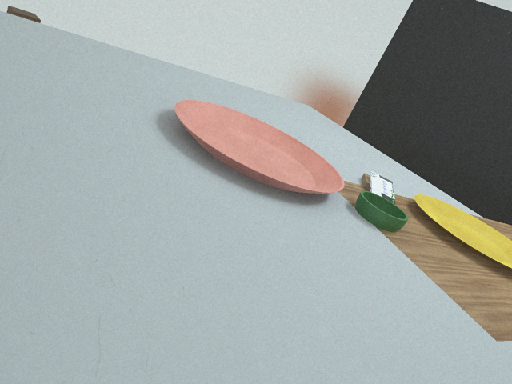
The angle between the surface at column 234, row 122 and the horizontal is 30 degrees.
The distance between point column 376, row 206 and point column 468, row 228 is 26.6 centimetres.
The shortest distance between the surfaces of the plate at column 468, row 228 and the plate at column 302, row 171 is 16.9 centimetres.
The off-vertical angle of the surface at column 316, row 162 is 57 degrees.
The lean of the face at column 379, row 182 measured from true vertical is 81 degrees.
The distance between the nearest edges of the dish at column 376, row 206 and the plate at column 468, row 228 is 9.2 centimetres.
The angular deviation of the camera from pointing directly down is 69 degrees.
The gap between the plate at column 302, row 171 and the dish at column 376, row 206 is 2.6 centimetres.
